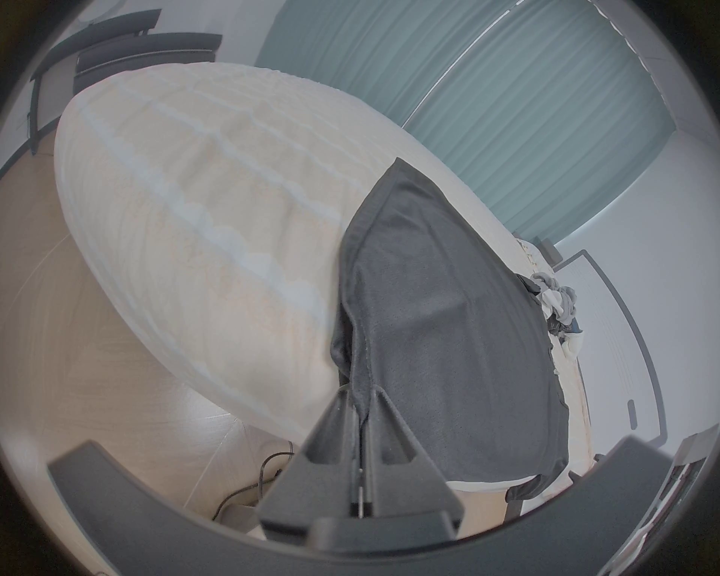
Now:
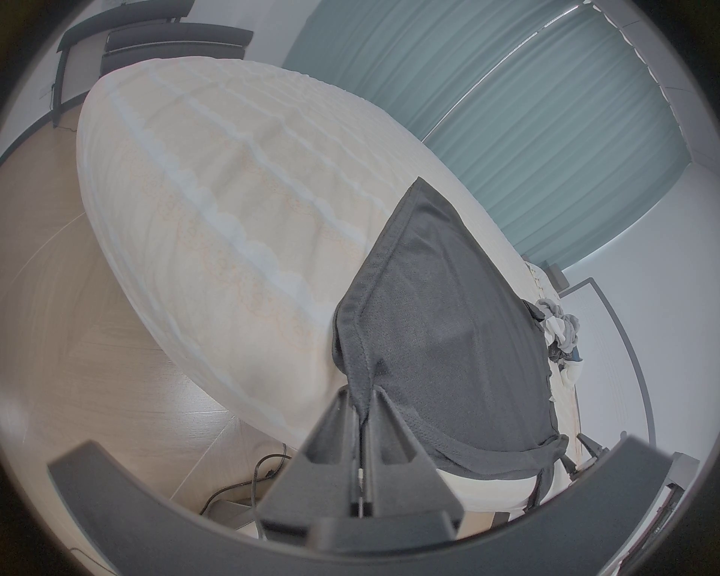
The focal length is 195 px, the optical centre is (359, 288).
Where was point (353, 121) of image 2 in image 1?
[326, 110]
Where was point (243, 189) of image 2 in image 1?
[210, 179]
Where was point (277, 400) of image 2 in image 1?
[256, 388]
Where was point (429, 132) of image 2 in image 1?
[408, 118]
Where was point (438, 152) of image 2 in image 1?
[419, 136]
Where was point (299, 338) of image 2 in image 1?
[272, 319]
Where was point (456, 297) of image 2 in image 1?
[444, 271]
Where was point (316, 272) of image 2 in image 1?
[287, 251]
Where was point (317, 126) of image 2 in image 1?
[288, 115]
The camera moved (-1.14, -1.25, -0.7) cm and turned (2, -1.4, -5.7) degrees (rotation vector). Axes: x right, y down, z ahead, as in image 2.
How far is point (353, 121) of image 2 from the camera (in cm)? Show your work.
Match in image 1: (326, 110)
Lens distortion: too large to triangulate
Depth by eye ~ 36.6 cm
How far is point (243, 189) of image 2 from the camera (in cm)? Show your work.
Match in image 1: (210, 179)
Lens distortion: too large to triangulate
Depth by eye ~ 11.8 cm
